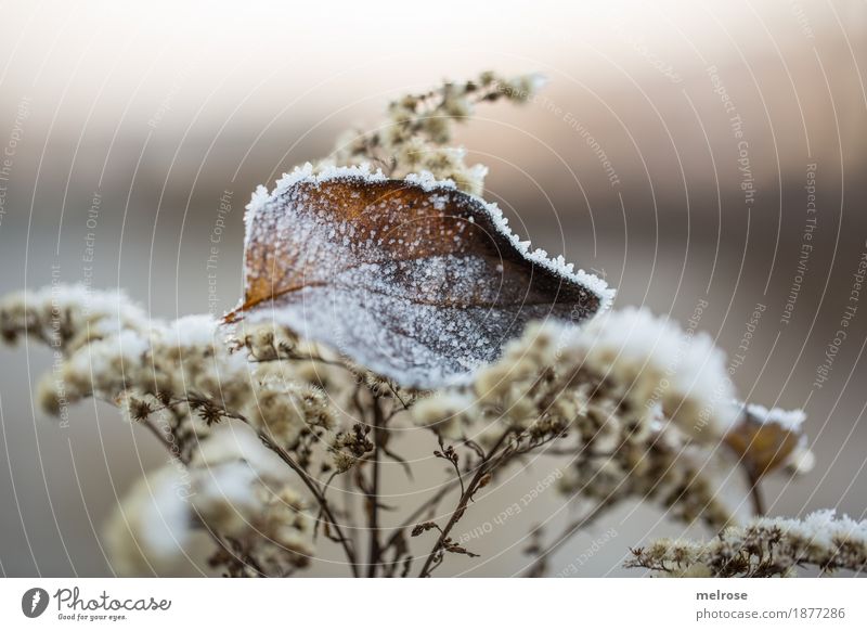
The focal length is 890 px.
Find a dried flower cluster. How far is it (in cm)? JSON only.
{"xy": [430, 131], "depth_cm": 12.6}
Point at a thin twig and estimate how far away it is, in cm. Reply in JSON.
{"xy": [465, 501], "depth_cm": 12.9}
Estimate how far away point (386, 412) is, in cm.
12.7
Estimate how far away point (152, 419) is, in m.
0.127
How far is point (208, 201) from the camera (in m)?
0.127
